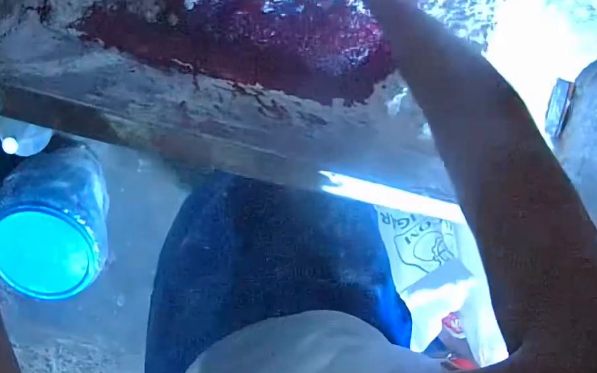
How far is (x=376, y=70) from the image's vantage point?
1.997 ft

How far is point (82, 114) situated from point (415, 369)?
1.016 ft

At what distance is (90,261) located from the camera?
2.888 feet

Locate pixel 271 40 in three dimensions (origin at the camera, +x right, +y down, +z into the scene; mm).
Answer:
(-35, -206, 549)

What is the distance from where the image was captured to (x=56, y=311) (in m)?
1.20

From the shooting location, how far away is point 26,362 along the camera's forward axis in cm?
122.7

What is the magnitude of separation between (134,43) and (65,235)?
1.865 feet

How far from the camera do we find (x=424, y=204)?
0.40 m

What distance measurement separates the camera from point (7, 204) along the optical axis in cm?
75.2

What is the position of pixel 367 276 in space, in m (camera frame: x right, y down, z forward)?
(0.095, 0.121, 0.534)

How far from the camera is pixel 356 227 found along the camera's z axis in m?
0.58

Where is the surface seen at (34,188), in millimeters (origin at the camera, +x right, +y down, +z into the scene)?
(-604, 19, 798)

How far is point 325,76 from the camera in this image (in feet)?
1.95

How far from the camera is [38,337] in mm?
1204
